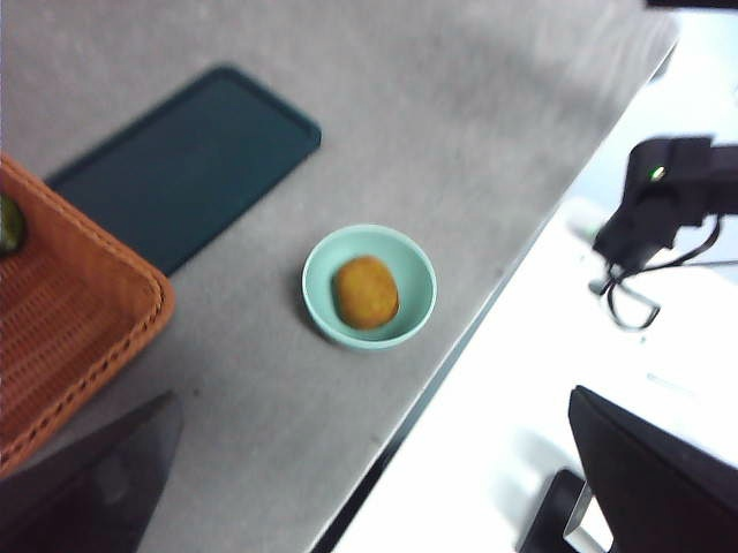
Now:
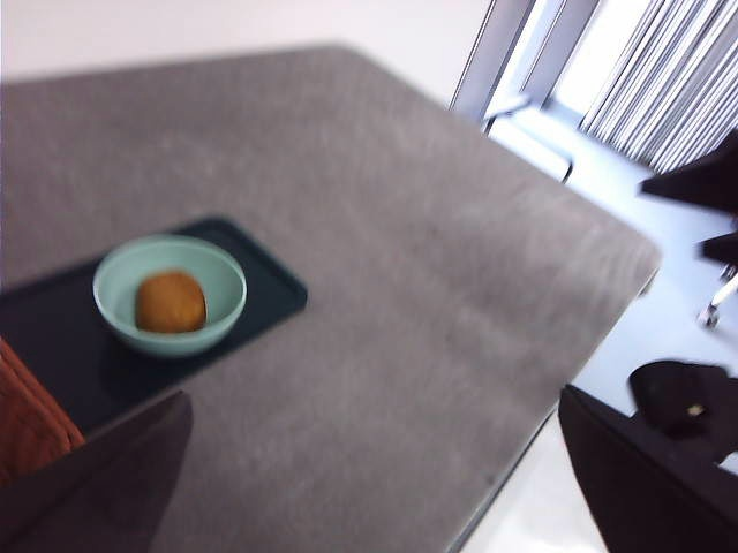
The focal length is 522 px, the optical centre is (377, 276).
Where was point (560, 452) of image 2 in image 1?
[562, 241]
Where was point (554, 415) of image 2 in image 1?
[559, 211]
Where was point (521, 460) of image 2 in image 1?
[527, 252]
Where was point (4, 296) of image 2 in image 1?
[60, 173]
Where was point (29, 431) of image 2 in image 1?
[123, 280]
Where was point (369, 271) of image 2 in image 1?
[376, 98]
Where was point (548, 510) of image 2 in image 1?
[549, 289]
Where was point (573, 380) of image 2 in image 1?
[577, 176]
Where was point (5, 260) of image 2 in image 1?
[49, 141]
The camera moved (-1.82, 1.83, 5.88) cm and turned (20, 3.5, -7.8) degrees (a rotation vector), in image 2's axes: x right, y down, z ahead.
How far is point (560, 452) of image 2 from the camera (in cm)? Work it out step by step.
Same point in image 1: (562, 241)
Lens distortion: small
Without the rotation = (562, 241) rotated by (-20, -3.5, 7.8) degrees = (525, 450)
Shift in x = 525 - 560 = -35 px
Pixels from centre = 525 - 377 = 148 px
Depth = (focal length * move right - pixels from centre * move ahead) / shift = (522 * (-1.82) - 148 * 5.88) / (-35) = (-950.04 - 870.24) / (-35) = -1820.28 / (-35) = 52.0 cm
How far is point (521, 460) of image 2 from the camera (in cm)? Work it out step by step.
Same point in image 1: (527, 252)
Lens distortion: small
Without the rotation = (527, 252) rotated by (-20, -3.5, 7.8) degrees = (489, 457)
Shift in x = 489 - 521 = -32 px
Pixels from centre = 489 - 377 = 112 px
Depth = (focal length * move right - pixels from centre * move ahead) / shift = (522 * (-1.82) - 112 * 5.88) / (-32) = (-950.04 - 658.56) / (-32) = -1608.6 / (-32) = 50.3 cm
